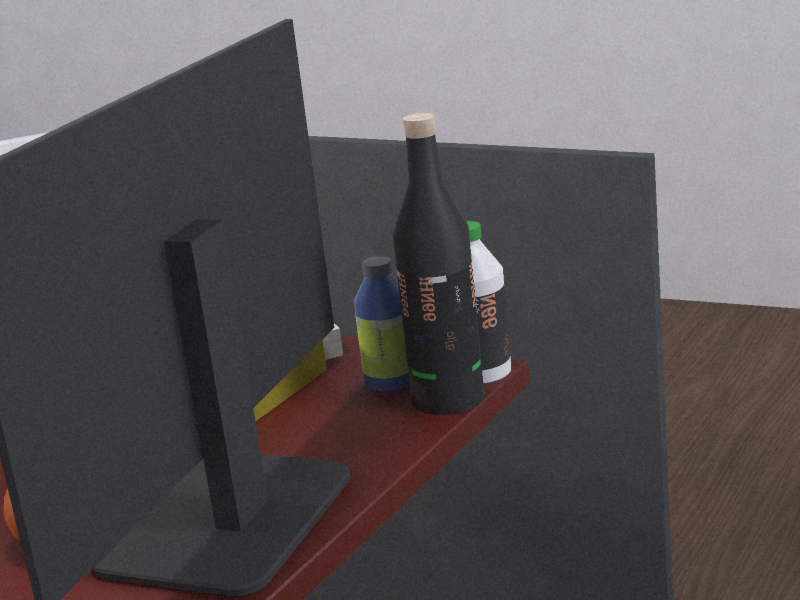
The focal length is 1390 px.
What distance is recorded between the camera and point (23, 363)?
964mm

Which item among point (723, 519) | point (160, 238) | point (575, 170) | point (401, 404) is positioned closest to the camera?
point (160, 238)

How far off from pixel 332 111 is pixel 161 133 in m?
3.153

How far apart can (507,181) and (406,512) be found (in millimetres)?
598

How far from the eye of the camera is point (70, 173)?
1006 millimetres

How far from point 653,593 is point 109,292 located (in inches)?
45.91

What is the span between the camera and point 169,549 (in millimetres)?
1200

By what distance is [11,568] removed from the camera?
1.218 metres

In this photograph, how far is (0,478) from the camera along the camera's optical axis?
1.382m

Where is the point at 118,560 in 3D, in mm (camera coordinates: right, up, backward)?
(-242, -224, -1192)

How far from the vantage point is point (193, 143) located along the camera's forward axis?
3.825 ft

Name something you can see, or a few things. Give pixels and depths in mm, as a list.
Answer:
- monitor (163,329): 1133 mm

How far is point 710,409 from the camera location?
3.312 metres

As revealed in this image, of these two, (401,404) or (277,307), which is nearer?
(277,307)

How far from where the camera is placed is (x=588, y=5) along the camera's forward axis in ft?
12.313

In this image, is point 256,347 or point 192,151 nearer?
point 192,151

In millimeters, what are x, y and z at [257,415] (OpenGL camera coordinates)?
(-148, -120, -1442)

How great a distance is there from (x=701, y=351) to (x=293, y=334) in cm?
243.6
